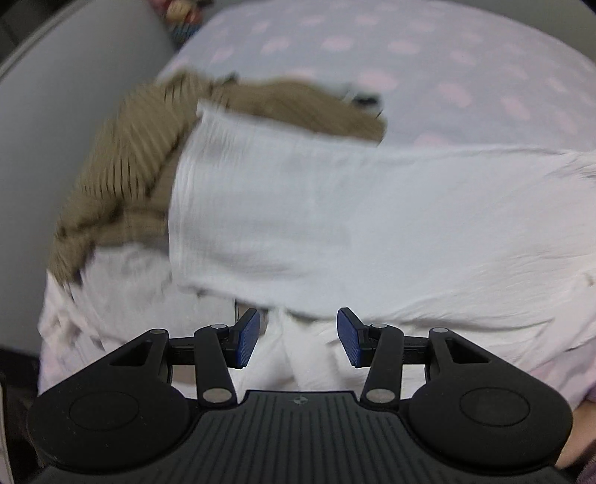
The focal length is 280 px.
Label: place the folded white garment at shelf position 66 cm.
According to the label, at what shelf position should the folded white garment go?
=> 66 cm
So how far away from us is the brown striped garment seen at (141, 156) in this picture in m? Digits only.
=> 0.259
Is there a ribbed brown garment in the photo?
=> Yes, there is.
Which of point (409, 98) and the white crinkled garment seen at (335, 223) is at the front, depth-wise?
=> white crinkled garment seen at (335, 223)
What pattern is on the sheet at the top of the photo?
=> It has pale pink spots on a light greyish background.
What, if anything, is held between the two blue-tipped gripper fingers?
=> The gripper fingers are open and hold nothing between them.
